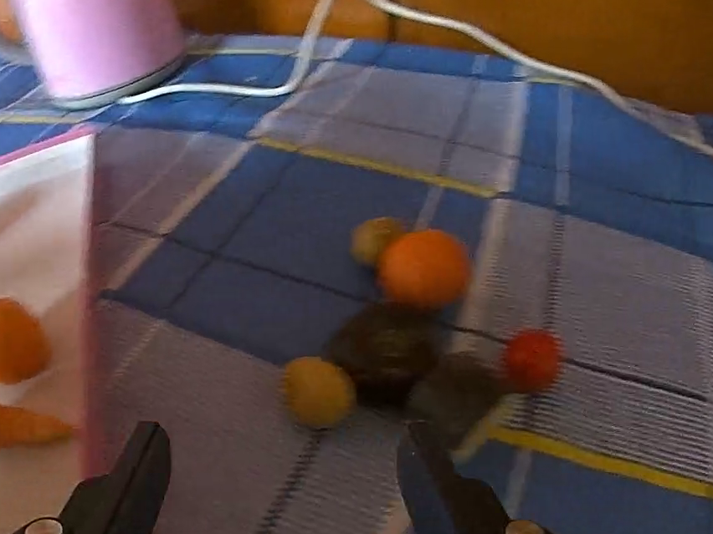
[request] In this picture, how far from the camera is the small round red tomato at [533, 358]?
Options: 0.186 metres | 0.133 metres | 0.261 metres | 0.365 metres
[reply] 0.186 metres
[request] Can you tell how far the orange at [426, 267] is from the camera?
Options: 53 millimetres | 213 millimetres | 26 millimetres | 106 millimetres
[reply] 213 millimetres
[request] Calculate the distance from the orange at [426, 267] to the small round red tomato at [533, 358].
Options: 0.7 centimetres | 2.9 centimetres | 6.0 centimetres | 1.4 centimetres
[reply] 6.0 centimetres
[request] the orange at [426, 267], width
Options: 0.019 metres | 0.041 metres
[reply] 0.041 metres
